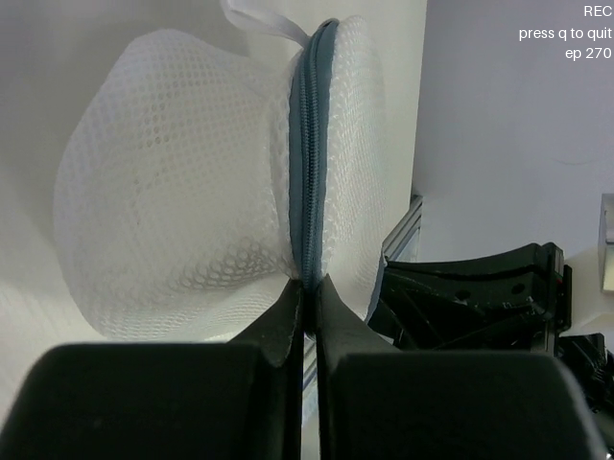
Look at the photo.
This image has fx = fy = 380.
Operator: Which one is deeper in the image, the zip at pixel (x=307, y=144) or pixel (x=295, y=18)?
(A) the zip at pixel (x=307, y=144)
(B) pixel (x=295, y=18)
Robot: B
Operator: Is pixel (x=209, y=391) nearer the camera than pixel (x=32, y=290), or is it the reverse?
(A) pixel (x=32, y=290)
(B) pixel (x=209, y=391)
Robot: B
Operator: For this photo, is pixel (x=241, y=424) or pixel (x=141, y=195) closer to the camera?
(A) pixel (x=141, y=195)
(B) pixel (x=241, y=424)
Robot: B
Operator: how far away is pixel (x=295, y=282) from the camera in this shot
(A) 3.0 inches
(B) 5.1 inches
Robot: B
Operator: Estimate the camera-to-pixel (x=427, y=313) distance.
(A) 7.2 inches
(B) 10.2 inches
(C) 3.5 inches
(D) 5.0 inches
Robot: B
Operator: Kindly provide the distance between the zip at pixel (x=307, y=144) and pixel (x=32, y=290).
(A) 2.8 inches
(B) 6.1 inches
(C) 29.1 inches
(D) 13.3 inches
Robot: B
